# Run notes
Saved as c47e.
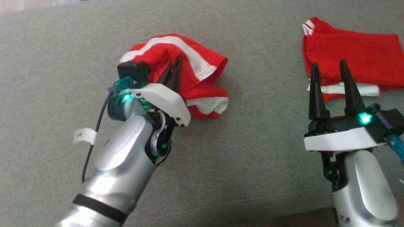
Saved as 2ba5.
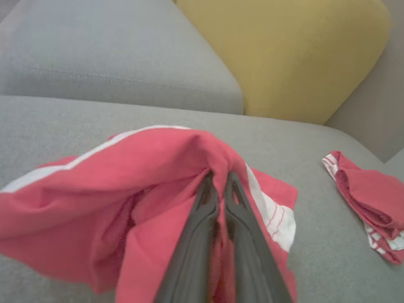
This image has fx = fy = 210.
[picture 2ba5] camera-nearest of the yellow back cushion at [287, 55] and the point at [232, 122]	The point at [232, 122]
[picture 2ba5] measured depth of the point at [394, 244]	9.3 inches
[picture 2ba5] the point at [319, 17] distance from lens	17.7 inches
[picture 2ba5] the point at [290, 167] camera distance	12.3 inches
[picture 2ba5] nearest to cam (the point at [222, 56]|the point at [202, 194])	The point at [202, 194]
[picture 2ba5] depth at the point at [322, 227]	9.5 inches
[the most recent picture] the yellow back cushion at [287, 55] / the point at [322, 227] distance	17.5 inches
